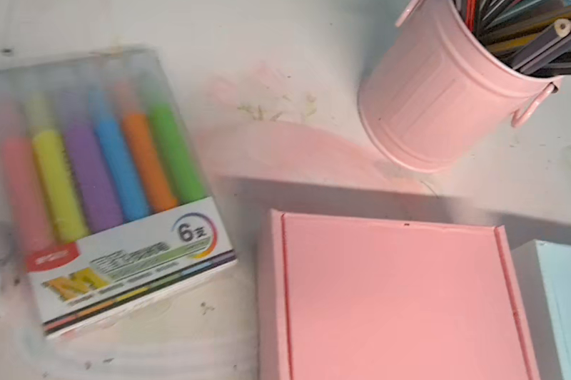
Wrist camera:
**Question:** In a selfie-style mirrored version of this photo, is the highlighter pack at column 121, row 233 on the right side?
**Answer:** yes

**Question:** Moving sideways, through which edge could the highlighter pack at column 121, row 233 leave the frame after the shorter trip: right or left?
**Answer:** left

